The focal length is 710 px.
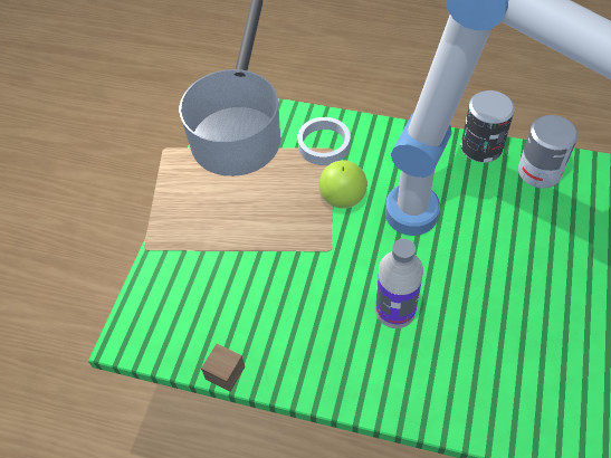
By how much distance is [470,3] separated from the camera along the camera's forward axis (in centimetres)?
75.5

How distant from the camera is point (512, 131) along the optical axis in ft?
6.726

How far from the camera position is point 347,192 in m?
1.136

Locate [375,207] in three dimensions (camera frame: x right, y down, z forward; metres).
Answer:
(0.119, -0.037, 1.191)

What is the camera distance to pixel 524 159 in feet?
3.860

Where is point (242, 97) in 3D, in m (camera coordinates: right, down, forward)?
(-0.116, -0.244, 1.304)

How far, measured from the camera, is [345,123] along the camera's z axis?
4.260 ft

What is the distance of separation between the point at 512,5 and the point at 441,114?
0.208m

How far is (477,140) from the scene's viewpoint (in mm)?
1189

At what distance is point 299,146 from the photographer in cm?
124.4

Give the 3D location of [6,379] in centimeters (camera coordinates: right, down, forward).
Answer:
(-71.0, 35.6, 169.2)

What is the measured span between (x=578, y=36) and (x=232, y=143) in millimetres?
596

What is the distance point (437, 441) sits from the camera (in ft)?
3.188

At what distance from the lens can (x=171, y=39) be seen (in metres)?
2.329
